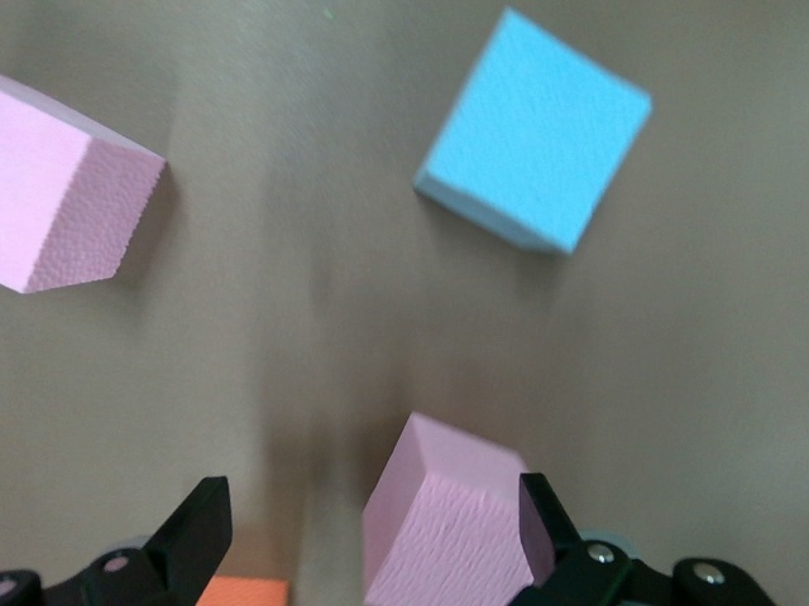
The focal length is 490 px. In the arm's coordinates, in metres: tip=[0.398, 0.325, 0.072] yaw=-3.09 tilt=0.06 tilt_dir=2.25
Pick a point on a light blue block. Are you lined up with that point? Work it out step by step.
Light blue block: pixel (540, 129)
Going straight down, the gripper lands at: (378, 399)
Error right in the image ≈ 0.058 m
Error up in the image ≈ 0.117 m
Image right, in the arm's axes = (cos(yaw), sin(yaw)) = (cos(-3.09), sin(-3.09)) = (-0.999, -0.052)
Image up, in the arm's axes = (-sin(yaw), cos(yaw)) = (0.052, -0.999)
Move = error right × image right + error up × image up = 0.058 × (-0.999, -0.052) + 0.117 × (0.052, -0.999) = (-0.052, -0.120) m
New position = tip + move = (0.398, 0.325) + (-0.052, -0.120) = (0.346, 0.205) m
Distance to move = √((-0.052)² + (-0.120)²) = 0.131 m
Lined up (within 0.02 m)? 0.131 ≥ 0.02, so no
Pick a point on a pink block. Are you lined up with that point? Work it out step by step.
Pink block: pixel (77, 182)
Going straight down, the gripper lands at: (378, 399)
Error right in the image ≈ -0.101 m
Error up in the image ≈ 0.101 m
Image right, in the arm's axes = (cos(yaw), sin(yaw)) = (cos(-3.09), sin(-3.09)) = (-0.999, -0.052)
Image up, in the arm's axes = (-sin(yaw), cos(yaw)) = (0.052, -0.999)
Move = error right × image right + error up × image up = -0.101 × (-0.999, -0.052) + 0.101 × (0.052, -0.999) = (0.106, -0.096) m
New position = tip + move = (0.398, 0.325) + (0.106, -0.096) = (0.504, 0.229) m
Distance to move = √(0.106² + (-0.096)²) = 0.143 m
Lined up (within 0.02 m)? 0.143 ≥ 0.02, so no
